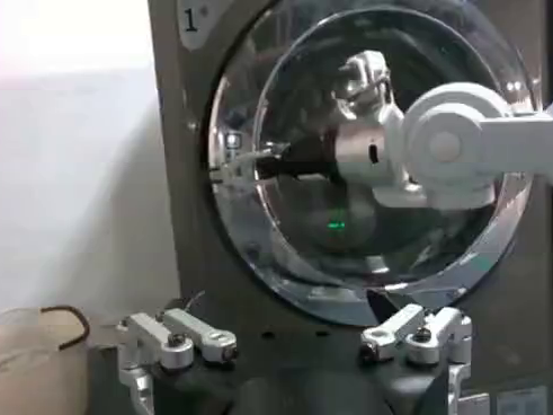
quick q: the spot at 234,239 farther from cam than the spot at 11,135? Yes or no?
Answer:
No
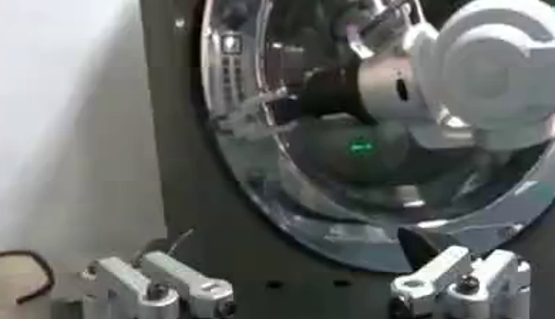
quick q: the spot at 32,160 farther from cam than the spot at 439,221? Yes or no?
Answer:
Yes
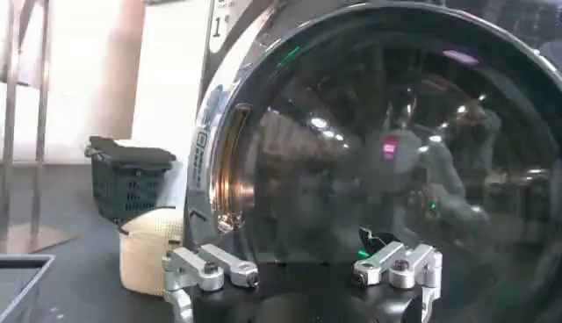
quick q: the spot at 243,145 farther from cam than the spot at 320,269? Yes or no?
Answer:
Yes
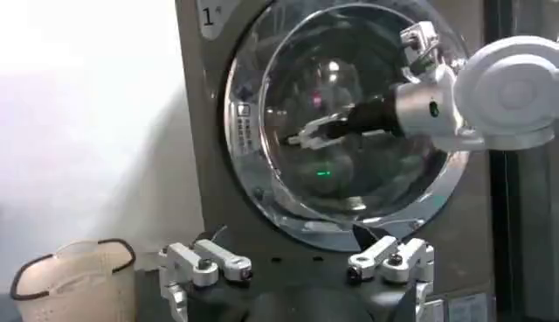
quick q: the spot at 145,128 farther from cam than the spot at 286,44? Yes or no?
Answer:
Yes
